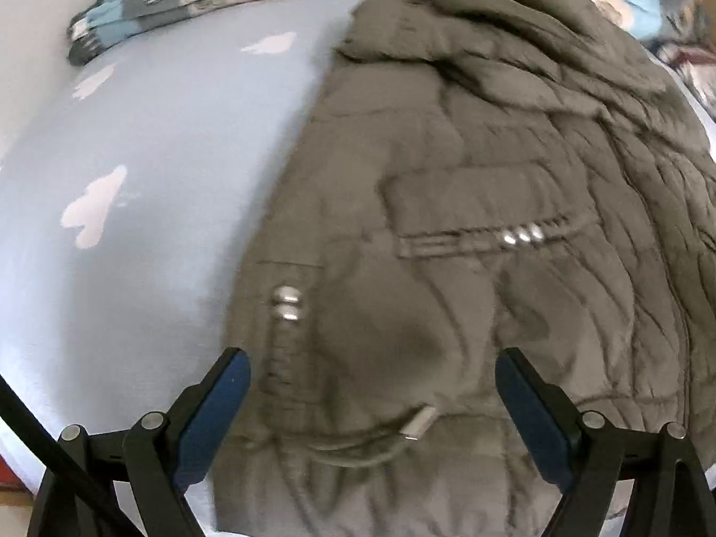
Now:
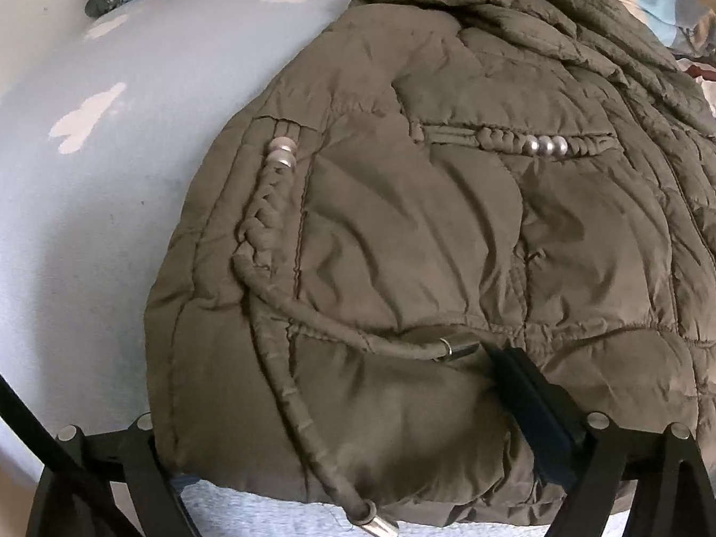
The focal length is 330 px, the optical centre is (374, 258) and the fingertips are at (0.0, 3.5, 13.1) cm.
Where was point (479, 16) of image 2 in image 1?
[460, 71]
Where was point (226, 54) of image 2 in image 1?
[216, 133]
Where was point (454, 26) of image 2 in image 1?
[437, 87]
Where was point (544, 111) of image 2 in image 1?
[521, 195]
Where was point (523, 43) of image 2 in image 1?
[504, 101]
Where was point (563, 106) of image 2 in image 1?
[540, 184]
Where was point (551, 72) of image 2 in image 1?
[531, 134]
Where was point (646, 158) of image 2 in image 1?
[622, 223]
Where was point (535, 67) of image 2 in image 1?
[516, 132]
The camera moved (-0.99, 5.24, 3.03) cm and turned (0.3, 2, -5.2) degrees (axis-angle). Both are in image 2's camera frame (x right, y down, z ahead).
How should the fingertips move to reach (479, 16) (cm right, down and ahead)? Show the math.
Match in image 1: (460, 71)
Lens distortion: too large to triangulate
Depth by eye ≈ 20.7 cm
Right of the camera ≈ 8.6 cm
Down from the camera ≈ -20.0 cm
Offset = (right, down, depth) - fingertips = (8.6, -20.0, 20.7) - (0.0, 3.5, 13.1) = (8.6, -23.5, 7.6) cm
Between the fingers? no
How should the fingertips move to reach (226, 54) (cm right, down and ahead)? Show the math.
Match in image 1: (216, 133)
Lens distortion: too large to triangulate
Depth by eye ≈ 22.2 cm
Right of the camera ≈ -12.7 cm
Down from the camera ≈ -17.6 cm
Offset = (right, down, depth) - fingertips = (-12.7, -17.6, 22.2) - (0.0, 3.5, 13.1) = (-12.7, -21.1, 9.1) cm
Between the fingers? no
